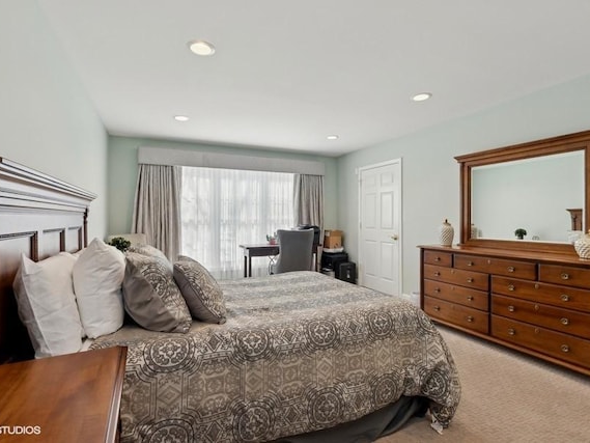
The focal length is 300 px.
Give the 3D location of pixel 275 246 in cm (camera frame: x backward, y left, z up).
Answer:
(-478, 32, -39)

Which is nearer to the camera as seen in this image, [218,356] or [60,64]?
[218,356]

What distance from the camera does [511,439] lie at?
1.76m

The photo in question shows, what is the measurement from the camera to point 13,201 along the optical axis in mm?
1105

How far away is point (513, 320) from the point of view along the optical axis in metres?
2.73

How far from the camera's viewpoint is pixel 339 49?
2.20 m

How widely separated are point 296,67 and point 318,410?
7.83 feet

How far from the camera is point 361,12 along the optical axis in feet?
5.98

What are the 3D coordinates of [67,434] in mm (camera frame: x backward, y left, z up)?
(-555, 427, -399)

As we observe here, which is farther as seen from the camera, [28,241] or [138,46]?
[138,46]

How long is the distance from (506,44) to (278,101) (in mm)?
1901

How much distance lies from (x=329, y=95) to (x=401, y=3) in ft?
4.29

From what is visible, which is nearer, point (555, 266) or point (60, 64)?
point (60, 64)

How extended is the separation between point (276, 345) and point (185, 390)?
0.45 meters

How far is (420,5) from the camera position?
1775 mm

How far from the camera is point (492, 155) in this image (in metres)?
3.33

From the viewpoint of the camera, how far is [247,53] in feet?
7.33

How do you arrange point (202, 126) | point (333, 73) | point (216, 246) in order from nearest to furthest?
point (333, 73) < point (202, 126) < point (216, 246)

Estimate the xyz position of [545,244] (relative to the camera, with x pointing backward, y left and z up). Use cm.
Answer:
(-295, -234, -21)

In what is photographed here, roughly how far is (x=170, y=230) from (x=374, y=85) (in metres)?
3.49

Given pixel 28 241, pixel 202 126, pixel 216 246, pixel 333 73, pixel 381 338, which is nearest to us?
pixel 28 241

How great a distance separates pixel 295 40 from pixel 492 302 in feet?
9.20

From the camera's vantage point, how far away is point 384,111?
11.5 feet
